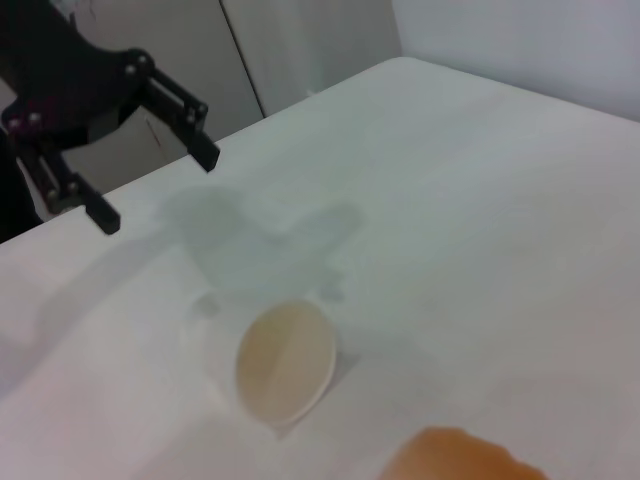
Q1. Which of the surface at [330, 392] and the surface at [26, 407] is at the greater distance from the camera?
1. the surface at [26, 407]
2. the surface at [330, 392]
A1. 1. the surface at [26, 407]

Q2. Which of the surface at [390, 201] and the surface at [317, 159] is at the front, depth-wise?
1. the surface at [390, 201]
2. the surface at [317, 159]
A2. 1. the surface at [390, 201]

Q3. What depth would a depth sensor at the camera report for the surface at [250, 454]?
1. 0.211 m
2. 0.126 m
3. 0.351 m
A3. 3. 0.351 m

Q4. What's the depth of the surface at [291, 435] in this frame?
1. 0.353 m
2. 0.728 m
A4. 1. 0.353 m

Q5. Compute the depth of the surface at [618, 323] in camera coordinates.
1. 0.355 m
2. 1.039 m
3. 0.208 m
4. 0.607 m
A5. 1. 0.355 m

